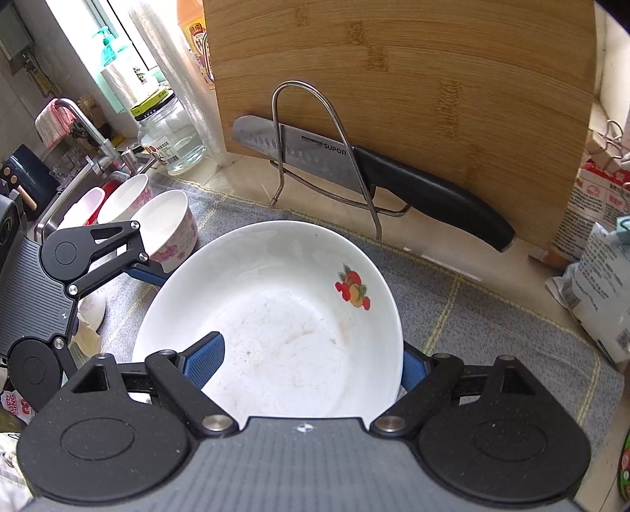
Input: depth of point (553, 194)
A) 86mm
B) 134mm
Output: B
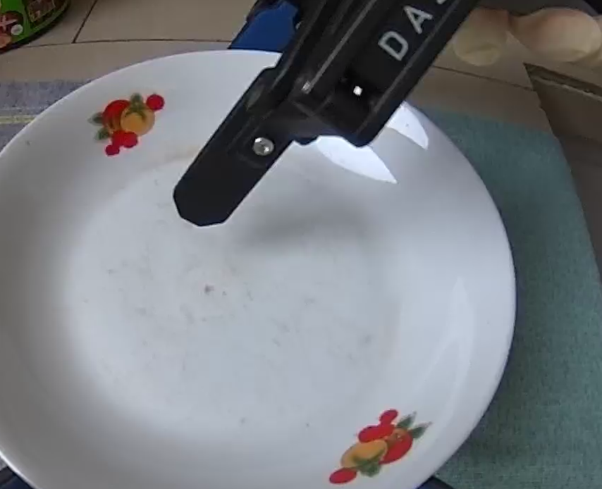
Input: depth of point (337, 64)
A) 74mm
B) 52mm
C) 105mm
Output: C
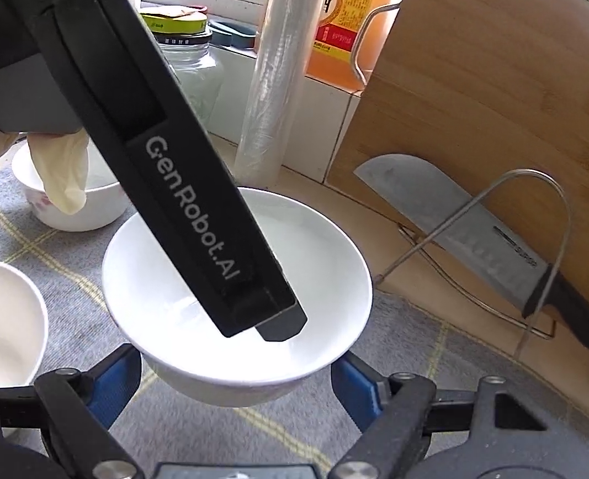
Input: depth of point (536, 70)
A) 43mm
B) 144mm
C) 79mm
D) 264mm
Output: D
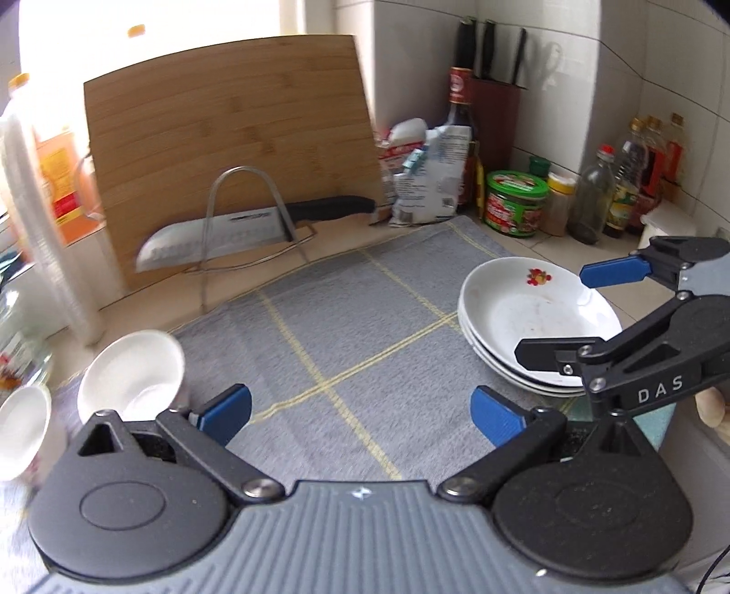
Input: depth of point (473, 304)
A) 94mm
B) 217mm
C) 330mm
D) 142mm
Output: C
